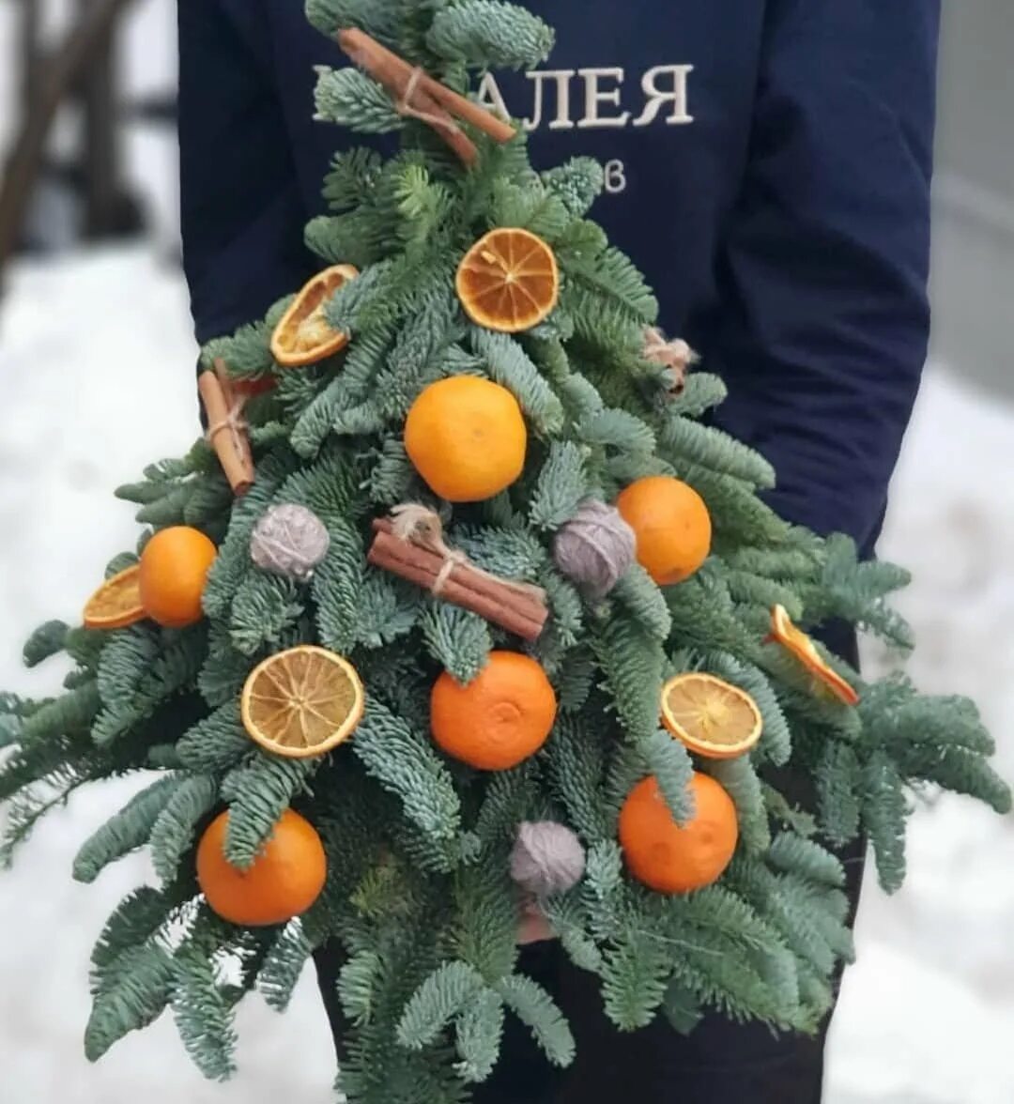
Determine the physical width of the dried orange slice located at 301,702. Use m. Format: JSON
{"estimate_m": 0.06}
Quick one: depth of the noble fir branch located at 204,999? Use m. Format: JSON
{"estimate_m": 1.09}
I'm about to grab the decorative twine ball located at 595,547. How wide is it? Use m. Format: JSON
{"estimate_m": 0.04}
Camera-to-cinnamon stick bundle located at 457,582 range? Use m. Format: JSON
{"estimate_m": 1.06}
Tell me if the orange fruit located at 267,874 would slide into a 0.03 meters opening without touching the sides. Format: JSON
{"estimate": false}
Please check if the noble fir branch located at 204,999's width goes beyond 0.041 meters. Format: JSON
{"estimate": false}
